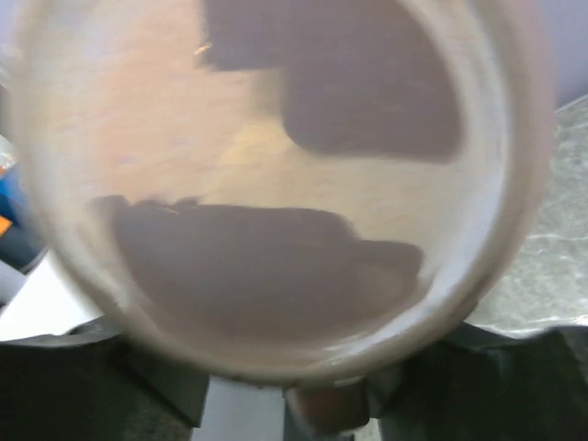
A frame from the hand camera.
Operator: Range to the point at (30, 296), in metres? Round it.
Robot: 1.95 m.
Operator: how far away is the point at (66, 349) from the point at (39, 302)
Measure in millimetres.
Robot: 2331 mm.
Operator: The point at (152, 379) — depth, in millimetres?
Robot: 74 mm.
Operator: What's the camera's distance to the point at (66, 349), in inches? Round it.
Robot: 2 in.
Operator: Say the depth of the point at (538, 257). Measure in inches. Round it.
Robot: 19 in.
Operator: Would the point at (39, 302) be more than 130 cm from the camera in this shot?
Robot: Yes.
